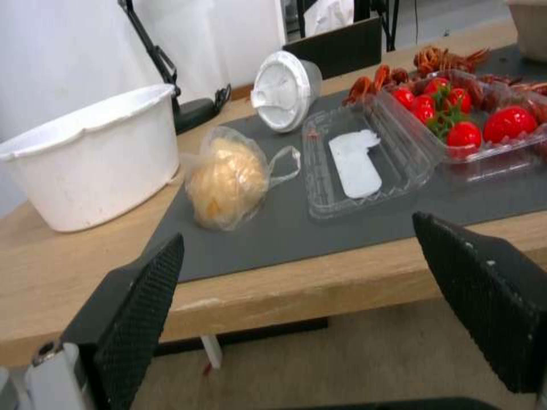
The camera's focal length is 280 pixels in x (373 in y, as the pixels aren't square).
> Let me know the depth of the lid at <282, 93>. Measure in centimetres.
The lid at <282, 93> sits about 40.8 cm away.
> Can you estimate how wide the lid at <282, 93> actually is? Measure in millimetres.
Close to 88 mm.
